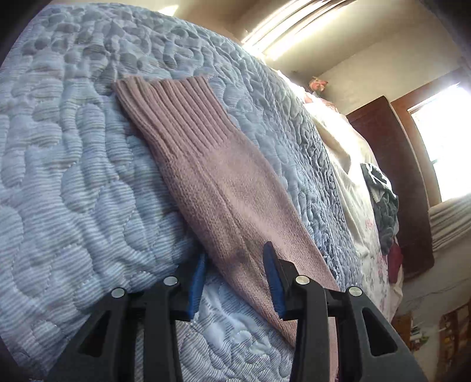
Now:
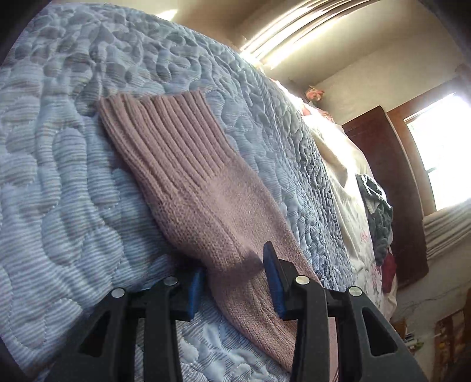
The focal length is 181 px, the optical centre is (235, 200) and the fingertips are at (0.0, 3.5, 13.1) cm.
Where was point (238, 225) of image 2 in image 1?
[239, 190]
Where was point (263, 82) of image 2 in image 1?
[263, 69]
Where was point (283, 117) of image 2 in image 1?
[283, 102]
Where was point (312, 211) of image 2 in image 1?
[313, 189]
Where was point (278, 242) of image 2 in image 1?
[279, 211]
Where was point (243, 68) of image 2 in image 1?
[243, 58]
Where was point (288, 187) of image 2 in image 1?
[288, 163]
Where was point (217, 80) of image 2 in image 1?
[218, 67]
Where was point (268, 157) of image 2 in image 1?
[268, 135]
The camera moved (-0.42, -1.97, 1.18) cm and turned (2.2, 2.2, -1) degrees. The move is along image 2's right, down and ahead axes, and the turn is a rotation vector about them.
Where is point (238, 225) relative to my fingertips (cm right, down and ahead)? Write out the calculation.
In image 1: (239, 190)
Lens distortion: small
Without the rotation = (239, 190) rotated by (-2.2, -2.2, 1) degrees = (232, 197)
Parallax in y = 197 - 225 = -28 px
Pixels from centre = 197 - 200 = -3 px
Depth = (focal length * move down - pixels from centre * move ahead) / parallax = (181 * (-1.97) - (-3) * 1.18) / (-28) = (-356.57 - (-3.54)) / (-28) = -353.03 / (-28) = 12.6 cm
Right of the camera = (x - centre x) * depth / focal length = (238 - 235) * 12.6 / 181 = 0.2 cm
Down from the camera = (y - centre y) * depth / focal length = (225 - 200) * 12.6 / 181 = 1.7 cm
From the fingertips = (right, down, depth) - fingertips = (0.2, 1.7, 12.6) - (0.0, 3.5, 13.1) = (0.2, -1.8, -0.5) cm
Would the fingertips close on that exact spot? maybe
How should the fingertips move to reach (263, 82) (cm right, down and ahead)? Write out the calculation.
In image 1: (263, 69)
Lens distortion: too large to triangulate
Depth ~ 23.7 cm
Right of the camera ~ 4.5 cm
Down from the camera ~ -18.5 cm
From the fingertips = (right, down, depth) - fingertips = (4.5, -18.5, 23.7) - (0.0, 3.5, 13.1) = (4.5, -22.0, 10.6) cm
Would the fingertips close on that exact spot? no
